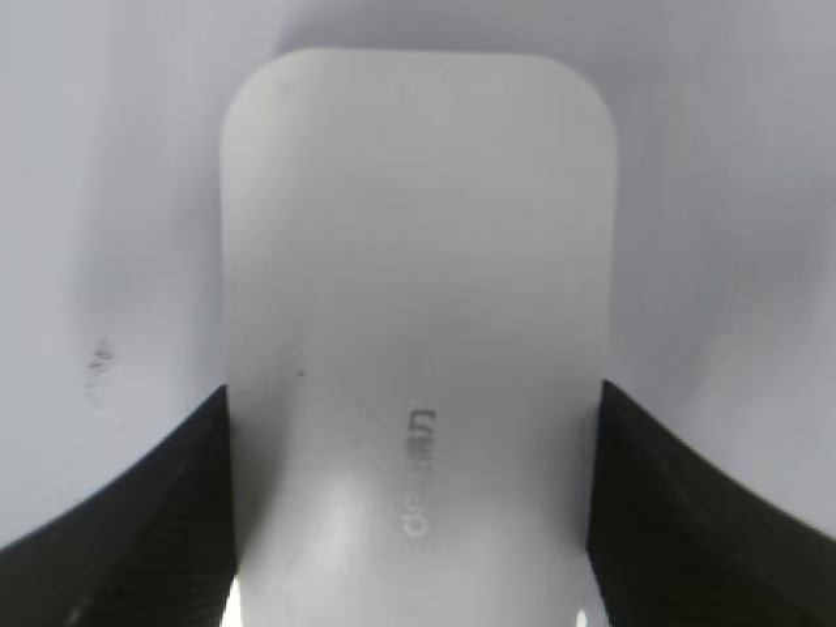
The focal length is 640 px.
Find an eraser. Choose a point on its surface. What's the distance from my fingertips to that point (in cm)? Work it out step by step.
Where the fingertips would meet: at (414, 423), depth ≈ 12.1 cm
Eraser: at (418, 261), depth ≈ 10.4 cm
Ahead = object depth − fingertip depth = 10.4 − 12.1 = -1.7 cm
Right of the fingertips ≈ 0.1 cm
Down from the fingertips ≈ -3.0 cm
Total distance = √(ahead² + right² + down²) = √((-1.7)² + 0.1² + (-3.0)²) = 3.4 cm
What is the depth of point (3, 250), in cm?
12.7
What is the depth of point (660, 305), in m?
0.137
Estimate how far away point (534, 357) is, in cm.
10.7
